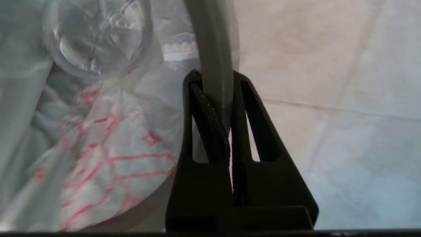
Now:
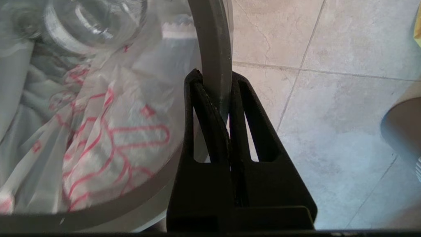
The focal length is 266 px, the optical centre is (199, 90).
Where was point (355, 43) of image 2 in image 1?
[395, 85]
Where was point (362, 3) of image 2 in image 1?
[404, 45]
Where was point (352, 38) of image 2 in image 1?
[392, 79]
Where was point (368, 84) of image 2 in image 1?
[409, 127]
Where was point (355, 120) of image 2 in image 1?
[395, 164]
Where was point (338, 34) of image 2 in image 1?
[377, 76]
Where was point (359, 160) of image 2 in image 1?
[398, 207]
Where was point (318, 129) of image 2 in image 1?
[353, 172]
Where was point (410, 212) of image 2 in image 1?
out of view
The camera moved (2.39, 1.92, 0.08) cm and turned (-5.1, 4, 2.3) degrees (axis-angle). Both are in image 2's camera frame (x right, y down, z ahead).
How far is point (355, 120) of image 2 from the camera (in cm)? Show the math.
Same point in image 1: (395, 164)
Lens distortion: small
Corrected for the turn = (395, 164) rotated by (5.1, -4, -2.3) degrees = (367, 129)
Shift in x = 367 - 355 = 12 px
Pixels from centre = 367 - 199 = 168 px
Depth = (focal length * move right - pixels from centre * move ahead) / shift = (266 * 2.39 - 168 * 0.08) / 12 = (635.74 - 13.44) / 12 = 622.3 / 12 = 51.9 cm
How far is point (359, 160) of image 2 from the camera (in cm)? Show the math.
Same point in image 1: (398, 207)
Lens distortion: small
Corrected for the turn = (398, 207) rotated by (5.1, -4, -2.3) degrees = (368, 168)
Shift in x = 368 - 359 = 9 px, too small to triangulate
Depth ≈ 59.0 cm
